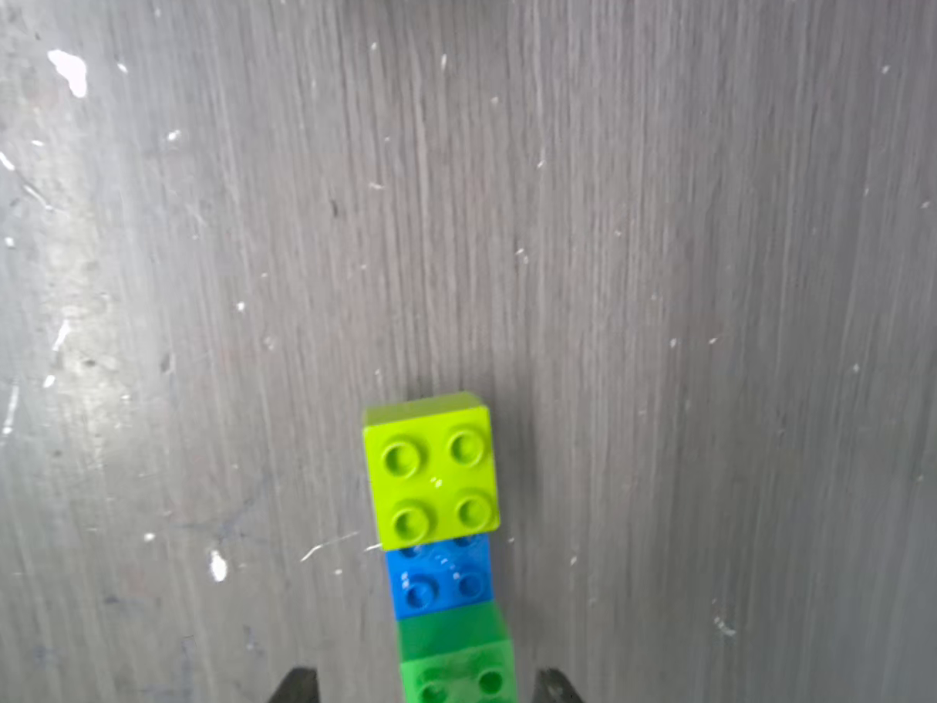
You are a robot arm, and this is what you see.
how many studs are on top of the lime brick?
there are four studs on top of it.
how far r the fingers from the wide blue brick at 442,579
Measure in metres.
0.058 m
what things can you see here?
i can see a lime brick, a blue brick and a green brick on a scuffed grey-brown surface, plus two dark gripper tips at the bottom edge.
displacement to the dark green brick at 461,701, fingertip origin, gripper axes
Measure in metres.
0.005 m right, then 0.047 m down, then 0.031 m forward
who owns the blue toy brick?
i can't tell who owns it from a photo.
